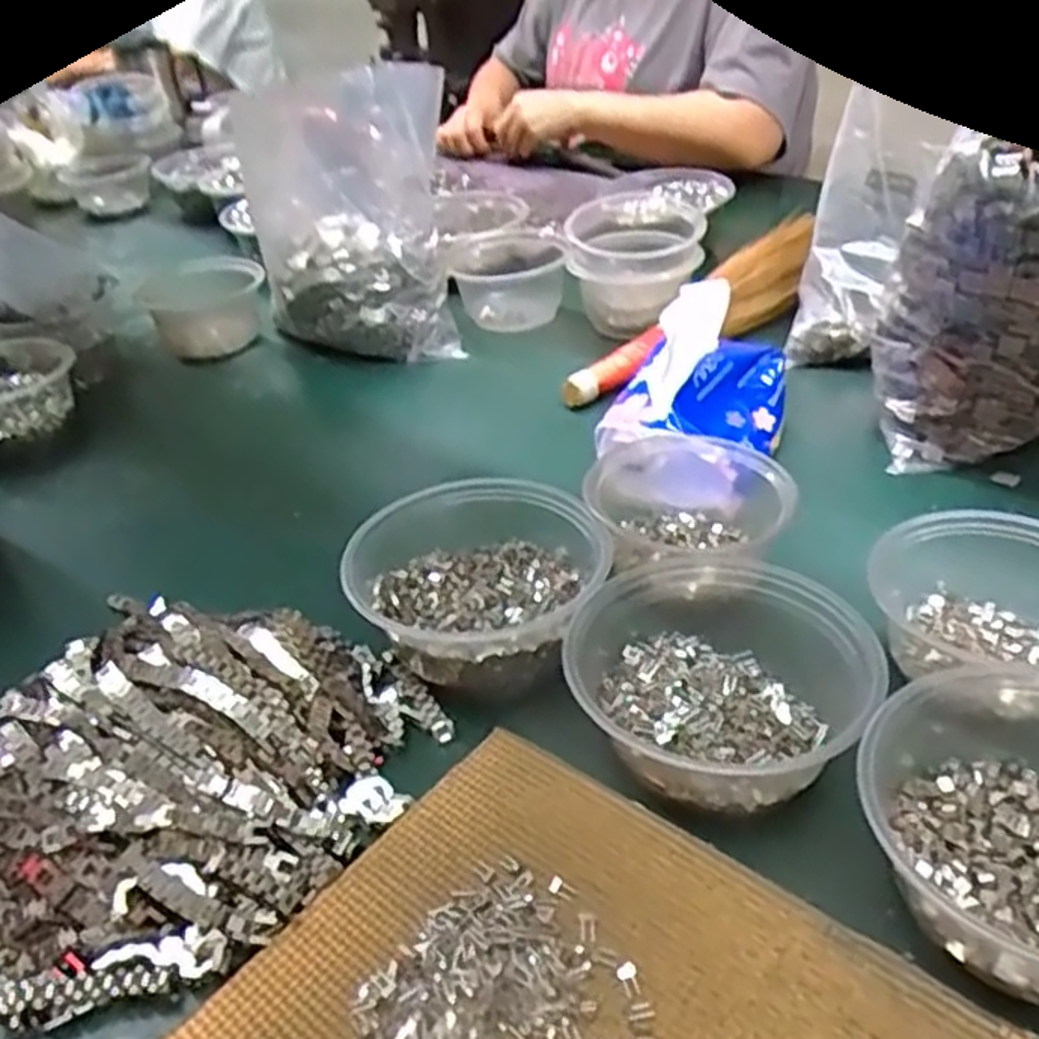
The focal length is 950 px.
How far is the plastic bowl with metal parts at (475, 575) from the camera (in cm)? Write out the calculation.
Opposite edges: (339, 570), (610, 570)
Real span ~ 14.5 cm
Apparent span = 610 - 339 = 271 px
Distance = focal length * real span / apparent span = 950 * 14.5 / 271 = 50.8 cm
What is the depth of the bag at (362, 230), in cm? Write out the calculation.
Opposite edges: (370, 64), (370, 358)
Real span ~ 24.9 cm
Apparent span = 358 - 64 = 294 px
Distance = focal length * real span / apparent span = 950 * 24.9 / 294 = 80.5 cm
